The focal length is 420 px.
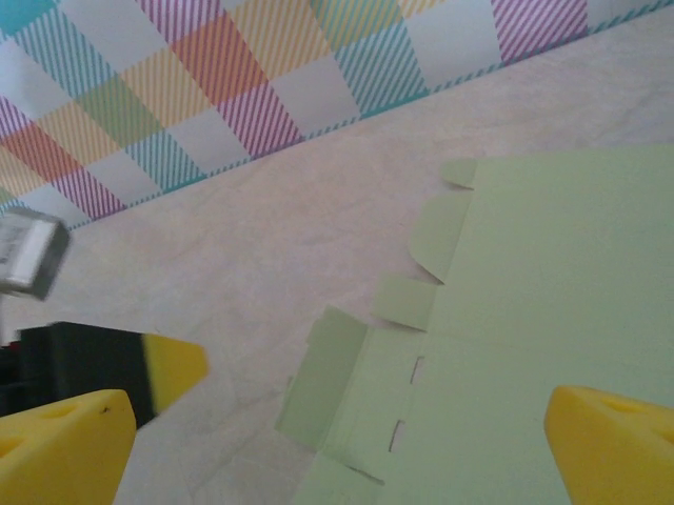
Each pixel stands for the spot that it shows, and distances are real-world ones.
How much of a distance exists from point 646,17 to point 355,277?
37.5cm

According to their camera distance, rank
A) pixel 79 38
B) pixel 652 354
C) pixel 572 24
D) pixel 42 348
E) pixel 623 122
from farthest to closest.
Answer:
pixel 79 38 > pixel 572 24 > pixel 623 122 > pixel 652 354 > pixel 42 348

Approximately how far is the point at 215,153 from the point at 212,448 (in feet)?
1.372

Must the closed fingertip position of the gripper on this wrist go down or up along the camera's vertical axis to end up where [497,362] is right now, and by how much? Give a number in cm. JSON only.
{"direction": "down", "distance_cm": 3.4}

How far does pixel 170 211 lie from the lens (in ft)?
1.940

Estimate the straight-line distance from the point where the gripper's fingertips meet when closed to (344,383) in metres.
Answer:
0.216

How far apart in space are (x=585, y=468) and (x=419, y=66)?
48.1 cm

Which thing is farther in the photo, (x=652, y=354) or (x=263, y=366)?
(x=263, y=366)

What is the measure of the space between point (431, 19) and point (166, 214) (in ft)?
1.387

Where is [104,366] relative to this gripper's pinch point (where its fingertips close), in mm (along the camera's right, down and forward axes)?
(-93, 10, 73)

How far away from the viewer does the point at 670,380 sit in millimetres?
216

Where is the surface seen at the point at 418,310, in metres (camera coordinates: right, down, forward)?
(0.065, 0.043, 0.310)

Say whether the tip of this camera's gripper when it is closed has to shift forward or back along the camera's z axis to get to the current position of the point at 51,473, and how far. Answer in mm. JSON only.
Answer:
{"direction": "back", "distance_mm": 23}

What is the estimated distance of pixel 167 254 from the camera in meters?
0.522

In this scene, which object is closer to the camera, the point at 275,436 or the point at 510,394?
the point at 510,394

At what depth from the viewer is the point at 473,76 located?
0.482 meters

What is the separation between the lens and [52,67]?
0.525m

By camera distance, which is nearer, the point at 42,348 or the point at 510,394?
the point at 42,348

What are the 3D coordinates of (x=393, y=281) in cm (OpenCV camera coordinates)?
(5.0, 2.2, 33.7)

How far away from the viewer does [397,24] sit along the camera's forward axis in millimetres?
449

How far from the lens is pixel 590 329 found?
9.77 inches

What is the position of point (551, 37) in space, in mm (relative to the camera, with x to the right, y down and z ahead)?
(238, -235, 444)

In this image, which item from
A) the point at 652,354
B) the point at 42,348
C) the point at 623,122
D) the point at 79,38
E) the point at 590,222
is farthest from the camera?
the point at 79,38

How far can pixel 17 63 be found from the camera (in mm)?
525

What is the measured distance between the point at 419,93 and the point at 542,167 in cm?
21.7

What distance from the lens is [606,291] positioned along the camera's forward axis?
25.7 cm

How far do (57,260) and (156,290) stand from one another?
26.4 centimetres
